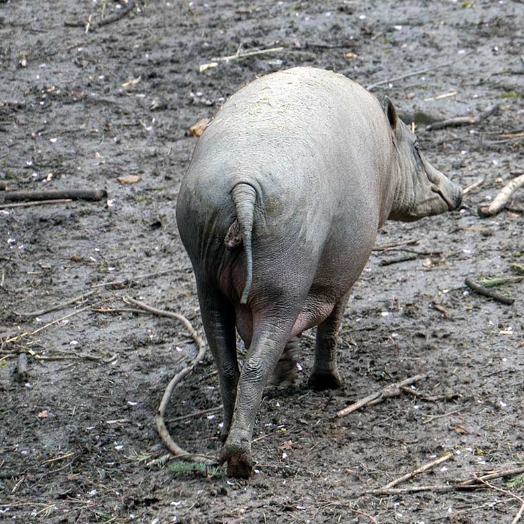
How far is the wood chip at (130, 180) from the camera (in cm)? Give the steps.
Edge pixels: (117, 181), (140, 177)
Real span ≈ 22.9 cm
Span in pixels = √((140 - 117)² + (181 - 177)²) = 23 px
Focal length ≈ 1770 px
Depth = focal length × real span / span in pixels = 1770 × 22.9 / 23 = 1762.3 cm
